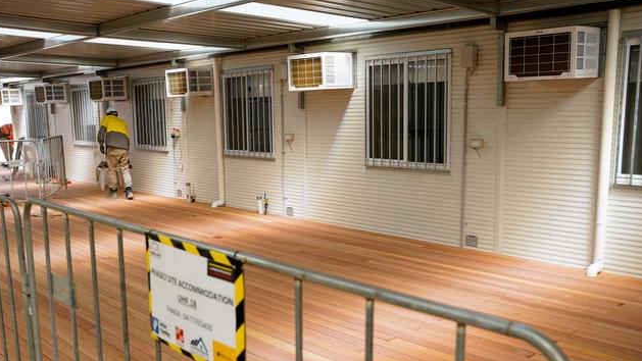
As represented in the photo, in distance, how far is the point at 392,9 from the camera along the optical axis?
250 inches

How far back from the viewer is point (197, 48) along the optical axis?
9.56 m

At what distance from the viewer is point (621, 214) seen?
18.0ft

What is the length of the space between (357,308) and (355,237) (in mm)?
2660

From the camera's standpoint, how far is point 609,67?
5.31 meters

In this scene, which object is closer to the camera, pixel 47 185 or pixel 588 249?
pixel 588 249

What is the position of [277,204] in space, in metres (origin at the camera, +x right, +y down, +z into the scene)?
(-0.70, 0.38, 9.00)

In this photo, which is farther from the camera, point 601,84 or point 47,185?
point 47,185

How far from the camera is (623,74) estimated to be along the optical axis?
209 inches

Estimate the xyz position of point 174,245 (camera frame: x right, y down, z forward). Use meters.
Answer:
(-0.57, 0.25, 2.16)

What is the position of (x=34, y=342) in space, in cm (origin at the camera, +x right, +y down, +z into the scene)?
(-162, 91, 316)

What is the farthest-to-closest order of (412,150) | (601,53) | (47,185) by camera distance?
(47,185), (412,150), (601,53)

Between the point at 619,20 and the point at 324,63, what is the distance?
3399mm

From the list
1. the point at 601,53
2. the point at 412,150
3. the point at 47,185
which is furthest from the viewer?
the point at 47,185

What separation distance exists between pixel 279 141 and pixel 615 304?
5.41m

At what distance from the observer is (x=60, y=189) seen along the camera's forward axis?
11902 millimetres

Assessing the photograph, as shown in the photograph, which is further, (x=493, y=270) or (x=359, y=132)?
(x=359, y=132)

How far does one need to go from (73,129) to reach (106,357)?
11482 mm

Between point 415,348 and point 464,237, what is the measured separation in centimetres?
298

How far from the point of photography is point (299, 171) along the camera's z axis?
338 inches

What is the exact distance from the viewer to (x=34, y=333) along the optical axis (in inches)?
123

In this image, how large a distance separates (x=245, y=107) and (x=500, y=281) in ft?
17.6

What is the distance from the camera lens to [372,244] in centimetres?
694
